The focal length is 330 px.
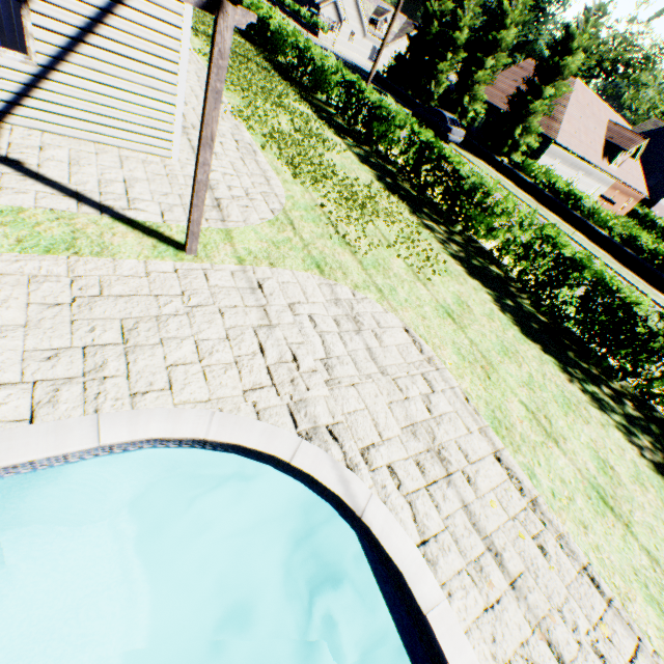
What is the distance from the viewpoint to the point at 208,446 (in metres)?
3.59

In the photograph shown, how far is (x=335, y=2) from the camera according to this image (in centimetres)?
4984

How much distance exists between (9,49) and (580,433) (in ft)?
38.1

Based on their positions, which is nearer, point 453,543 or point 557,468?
point 453,543

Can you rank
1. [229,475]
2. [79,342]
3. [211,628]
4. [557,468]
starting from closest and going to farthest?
1. [79,342]
2. [229,475]
3. [211,628]
4. [557,468]

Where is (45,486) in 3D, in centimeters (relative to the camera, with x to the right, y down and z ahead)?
(-275, 148, 318)

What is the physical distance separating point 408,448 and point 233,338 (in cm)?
269

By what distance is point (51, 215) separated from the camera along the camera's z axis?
4570mm

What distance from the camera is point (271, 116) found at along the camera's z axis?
11953 mm

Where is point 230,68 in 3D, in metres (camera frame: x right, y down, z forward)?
(-4.30, -11.18, 14.11)

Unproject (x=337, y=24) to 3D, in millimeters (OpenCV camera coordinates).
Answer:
(910, -49050, 52938)

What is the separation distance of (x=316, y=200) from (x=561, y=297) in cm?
681

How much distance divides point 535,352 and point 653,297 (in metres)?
15.2

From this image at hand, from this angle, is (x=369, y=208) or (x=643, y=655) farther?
(x=369, y=208)

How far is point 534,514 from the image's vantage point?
4410mm

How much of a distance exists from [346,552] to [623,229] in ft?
85.8

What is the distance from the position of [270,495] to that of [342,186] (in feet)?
28.3

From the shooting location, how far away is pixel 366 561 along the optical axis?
3686 mm

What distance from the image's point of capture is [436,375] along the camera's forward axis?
5.59m

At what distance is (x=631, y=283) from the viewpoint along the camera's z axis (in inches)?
682

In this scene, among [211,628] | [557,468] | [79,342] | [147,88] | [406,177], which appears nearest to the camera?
[79,342]

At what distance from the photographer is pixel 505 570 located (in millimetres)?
3703

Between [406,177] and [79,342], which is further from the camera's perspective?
[406,177]
